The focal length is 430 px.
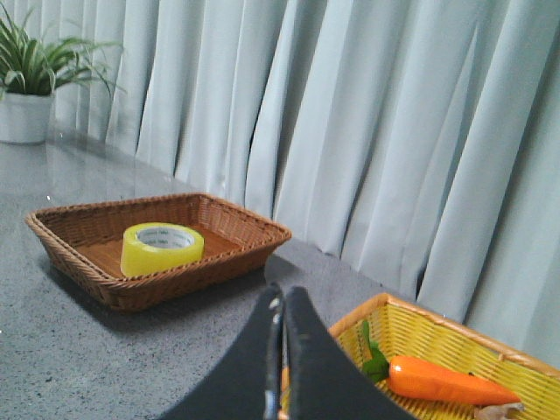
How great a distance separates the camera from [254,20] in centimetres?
88.3

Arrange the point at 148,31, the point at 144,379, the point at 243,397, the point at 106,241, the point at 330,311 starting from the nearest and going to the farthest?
the point at 243,397, the point at 144,379, the point at 330,311, the point at 106,241, the point at 148,31

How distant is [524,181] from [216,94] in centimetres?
66.8

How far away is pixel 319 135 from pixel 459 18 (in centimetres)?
29.7

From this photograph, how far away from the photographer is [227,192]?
3.318 feet

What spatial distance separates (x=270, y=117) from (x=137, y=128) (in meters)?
0.538

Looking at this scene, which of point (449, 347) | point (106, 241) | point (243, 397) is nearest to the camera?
point (243, 397)

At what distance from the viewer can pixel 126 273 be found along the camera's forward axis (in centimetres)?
57.9

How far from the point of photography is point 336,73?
76.4 centimetres

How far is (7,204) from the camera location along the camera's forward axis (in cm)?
76.7

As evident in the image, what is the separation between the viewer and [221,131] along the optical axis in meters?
1.007

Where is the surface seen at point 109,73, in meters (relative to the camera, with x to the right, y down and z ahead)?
(-0.516, -0.378, 1.284)

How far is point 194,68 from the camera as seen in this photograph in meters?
1.116

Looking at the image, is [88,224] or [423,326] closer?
[423,326]

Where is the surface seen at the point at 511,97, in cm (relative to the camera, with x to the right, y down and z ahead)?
(31.5, -14.3, 59.8)

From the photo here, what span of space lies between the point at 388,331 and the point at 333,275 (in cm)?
21.4

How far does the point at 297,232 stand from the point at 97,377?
52.3 cm

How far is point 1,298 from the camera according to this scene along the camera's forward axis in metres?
0.506

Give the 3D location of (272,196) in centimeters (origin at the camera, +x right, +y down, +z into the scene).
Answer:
(-2.4, -1.0, 92.5)

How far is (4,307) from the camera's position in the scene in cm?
49.1

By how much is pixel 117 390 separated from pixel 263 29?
2.375ft

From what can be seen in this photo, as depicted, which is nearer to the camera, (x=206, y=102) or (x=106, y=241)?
(x=106, y=241)
